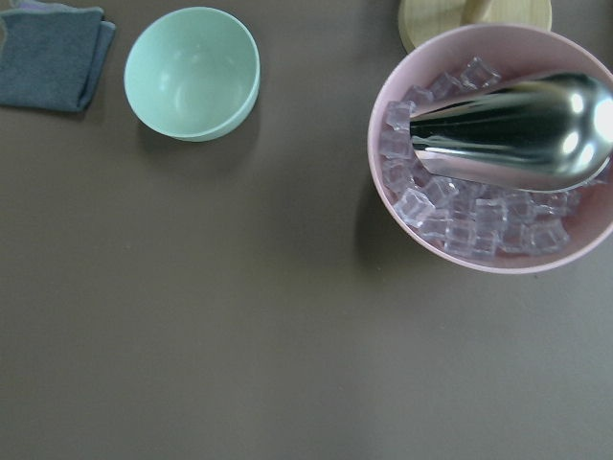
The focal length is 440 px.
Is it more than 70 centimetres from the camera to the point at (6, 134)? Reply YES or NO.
NO

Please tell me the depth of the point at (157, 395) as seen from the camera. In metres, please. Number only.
0.432

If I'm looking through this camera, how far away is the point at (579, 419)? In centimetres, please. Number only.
38.4

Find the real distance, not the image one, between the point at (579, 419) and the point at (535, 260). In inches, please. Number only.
6.4

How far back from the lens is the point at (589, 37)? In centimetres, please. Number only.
44.2

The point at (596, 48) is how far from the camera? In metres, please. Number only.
0.439

